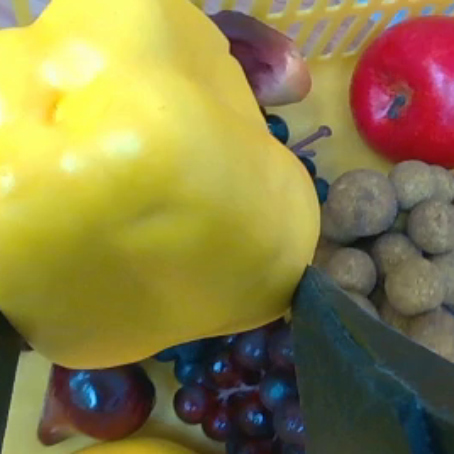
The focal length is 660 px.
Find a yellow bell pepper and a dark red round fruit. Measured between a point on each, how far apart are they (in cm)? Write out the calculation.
Yellow bell pepper: pixel (141, 215), depth ≈ 10.4 cm
Dark red round fruit: pixel (434, 88), depth ≈ 30.8 cm
Difference in the image plane ≈ 13.4 cm
Depth difference = 30.8 − 10.4 = 20.4 cm
Total distance = √(difference in the image plane² + depth difference²) = √(13.4² + 20.4²) = 24.4 cm
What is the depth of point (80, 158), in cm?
9.9
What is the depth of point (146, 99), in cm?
10.1
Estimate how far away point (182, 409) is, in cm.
28.9
